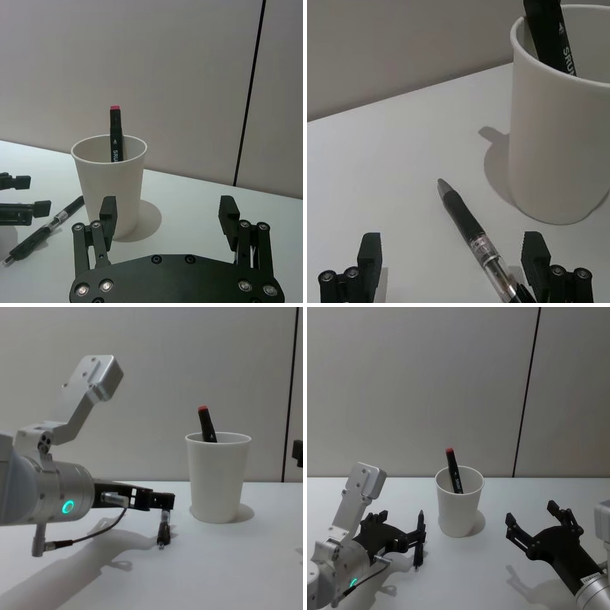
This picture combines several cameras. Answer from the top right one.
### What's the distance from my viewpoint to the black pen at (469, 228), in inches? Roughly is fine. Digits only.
8

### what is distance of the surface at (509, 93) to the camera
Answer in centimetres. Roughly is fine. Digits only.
34

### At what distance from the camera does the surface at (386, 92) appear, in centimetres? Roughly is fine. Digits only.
33

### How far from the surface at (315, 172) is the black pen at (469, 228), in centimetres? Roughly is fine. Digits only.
13

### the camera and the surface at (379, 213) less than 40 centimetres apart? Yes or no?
yes

